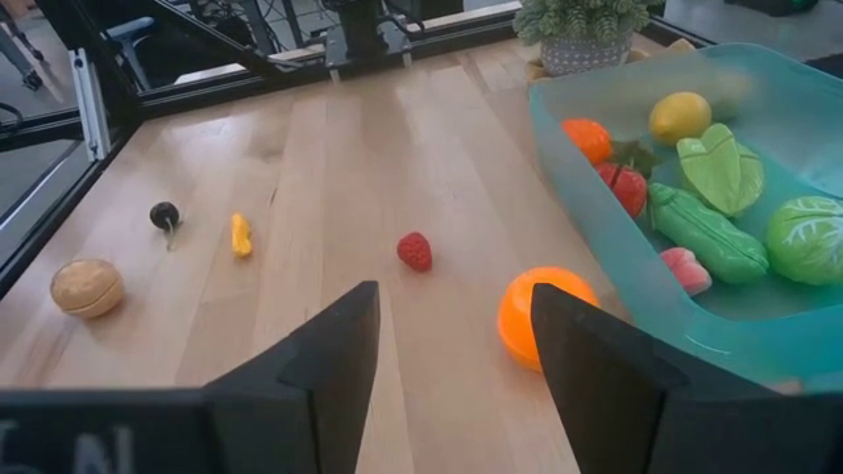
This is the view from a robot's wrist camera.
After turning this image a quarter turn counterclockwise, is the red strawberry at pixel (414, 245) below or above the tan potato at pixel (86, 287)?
above
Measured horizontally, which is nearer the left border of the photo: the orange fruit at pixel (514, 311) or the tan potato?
the tan potato
